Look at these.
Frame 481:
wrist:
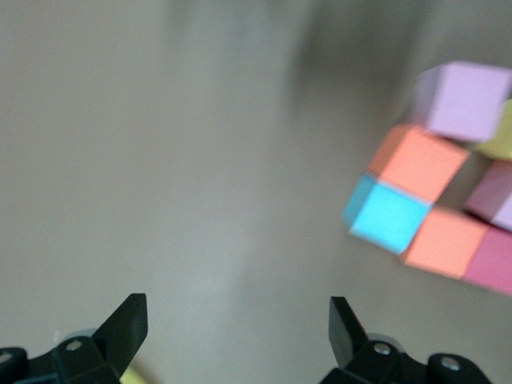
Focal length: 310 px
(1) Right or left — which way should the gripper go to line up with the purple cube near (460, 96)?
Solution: right
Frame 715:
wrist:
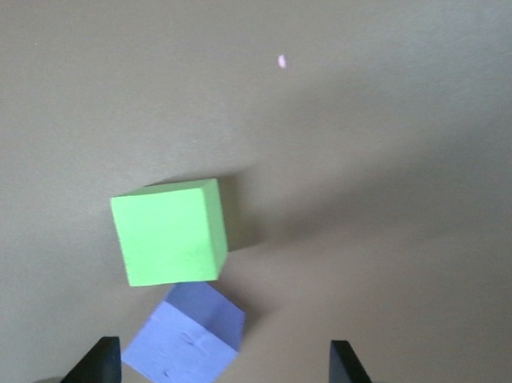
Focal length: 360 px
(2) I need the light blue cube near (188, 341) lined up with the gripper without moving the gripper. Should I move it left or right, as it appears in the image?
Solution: right
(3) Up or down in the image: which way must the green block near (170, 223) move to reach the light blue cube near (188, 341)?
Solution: down
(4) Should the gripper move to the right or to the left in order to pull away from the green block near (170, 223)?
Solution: right
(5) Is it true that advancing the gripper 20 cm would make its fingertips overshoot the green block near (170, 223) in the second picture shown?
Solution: yes
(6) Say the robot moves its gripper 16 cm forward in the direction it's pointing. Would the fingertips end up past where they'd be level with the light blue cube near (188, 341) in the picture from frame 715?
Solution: yes
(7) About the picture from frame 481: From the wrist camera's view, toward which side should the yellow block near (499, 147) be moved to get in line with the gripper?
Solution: left
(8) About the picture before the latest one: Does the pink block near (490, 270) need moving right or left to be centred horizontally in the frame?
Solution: left
